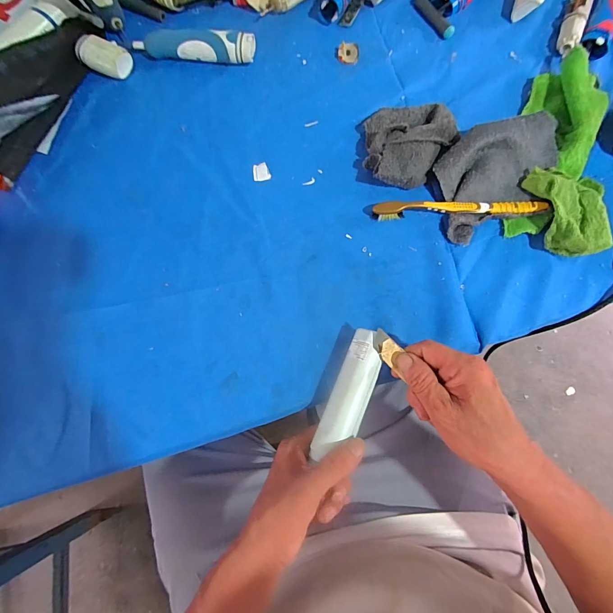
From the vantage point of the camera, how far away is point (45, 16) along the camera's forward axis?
39.6 centimetres

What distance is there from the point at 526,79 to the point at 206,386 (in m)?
0.51

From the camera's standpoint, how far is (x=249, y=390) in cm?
34.3

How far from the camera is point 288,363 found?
348 mm

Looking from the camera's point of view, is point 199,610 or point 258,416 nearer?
point 199,610

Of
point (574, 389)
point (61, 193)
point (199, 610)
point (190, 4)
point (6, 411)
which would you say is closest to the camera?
point (199, 610)

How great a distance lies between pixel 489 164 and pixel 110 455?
484mm

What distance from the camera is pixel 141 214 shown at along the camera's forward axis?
0.37 m

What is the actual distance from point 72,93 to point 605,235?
0.62 m

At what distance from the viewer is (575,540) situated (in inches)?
9.79

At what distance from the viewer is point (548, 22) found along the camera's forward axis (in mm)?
429

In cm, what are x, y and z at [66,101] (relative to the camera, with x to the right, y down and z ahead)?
(-28.6, -24.4, 40.7)

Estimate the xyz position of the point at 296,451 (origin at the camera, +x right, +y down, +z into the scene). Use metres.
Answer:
(-0.009, 0.132, 0.311)

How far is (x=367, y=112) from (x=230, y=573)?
1.552 ft

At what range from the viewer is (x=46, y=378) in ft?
1.12

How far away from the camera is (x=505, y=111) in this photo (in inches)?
15.77

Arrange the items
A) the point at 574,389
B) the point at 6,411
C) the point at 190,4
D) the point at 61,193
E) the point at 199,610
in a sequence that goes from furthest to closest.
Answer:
the point at 574,389, the point at 190,4, the point at 61,193, the point at 6,411, the point at 199,610

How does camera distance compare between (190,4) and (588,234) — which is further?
(190,4)

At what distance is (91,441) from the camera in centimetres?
33.1

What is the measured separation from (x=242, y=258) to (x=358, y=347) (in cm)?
15.7

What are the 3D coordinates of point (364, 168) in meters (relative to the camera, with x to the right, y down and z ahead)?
(0.065, -0.156, 0.386)

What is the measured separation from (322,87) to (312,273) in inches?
9.27
